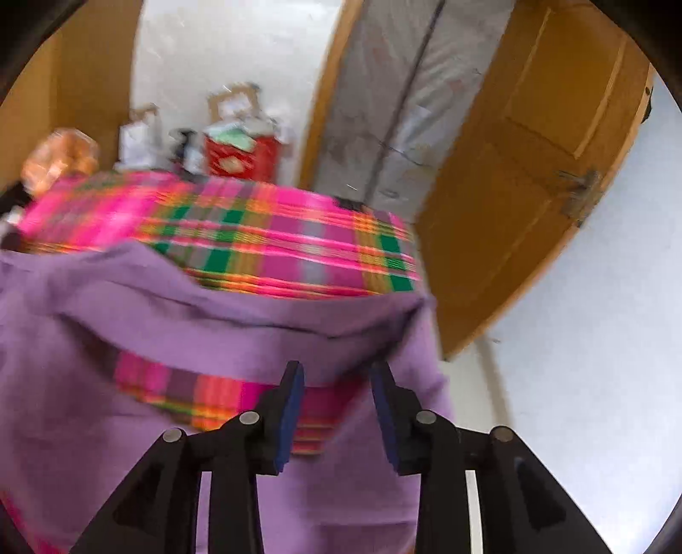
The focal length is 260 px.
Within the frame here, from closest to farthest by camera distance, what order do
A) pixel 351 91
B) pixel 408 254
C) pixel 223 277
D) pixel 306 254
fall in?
pixel 223 277, pixel 306 254, pixel 408 254, pixel 351 91

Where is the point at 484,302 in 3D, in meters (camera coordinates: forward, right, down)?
(0.897, 0.562, 0.009)

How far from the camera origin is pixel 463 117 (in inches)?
44.88

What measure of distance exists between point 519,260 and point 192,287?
3.031 ft

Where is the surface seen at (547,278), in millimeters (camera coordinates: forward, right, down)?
(840, 883, -89)

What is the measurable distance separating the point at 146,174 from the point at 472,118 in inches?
59.38

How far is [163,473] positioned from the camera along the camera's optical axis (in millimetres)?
46

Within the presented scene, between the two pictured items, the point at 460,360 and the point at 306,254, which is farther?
the point at 460,360

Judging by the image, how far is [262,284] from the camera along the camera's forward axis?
0.251m

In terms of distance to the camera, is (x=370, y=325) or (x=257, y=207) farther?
(x=257, y=207)

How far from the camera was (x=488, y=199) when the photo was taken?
93.3 centimetres

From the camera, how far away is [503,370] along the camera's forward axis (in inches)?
40.32

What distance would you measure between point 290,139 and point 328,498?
49.83 inches

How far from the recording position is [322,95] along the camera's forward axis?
0.876m

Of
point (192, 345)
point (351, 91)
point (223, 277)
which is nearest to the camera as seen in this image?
point (192, 345)

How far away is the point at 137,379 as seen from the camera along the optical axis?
0.519 ft

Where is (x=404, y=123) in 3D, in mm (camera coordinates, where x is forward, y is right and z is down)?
(1209, 378, -1001)

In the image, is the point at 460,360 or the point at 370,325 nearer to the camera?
the point at 370,325

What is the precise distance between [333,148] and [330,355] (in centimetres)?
144.4

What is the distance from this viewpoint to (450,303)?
114.2 cm

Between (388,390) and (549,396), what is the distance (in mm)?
1089

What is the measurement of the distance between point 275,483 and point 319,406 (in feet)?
0.226

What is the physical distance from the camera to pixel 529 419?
0.792 m
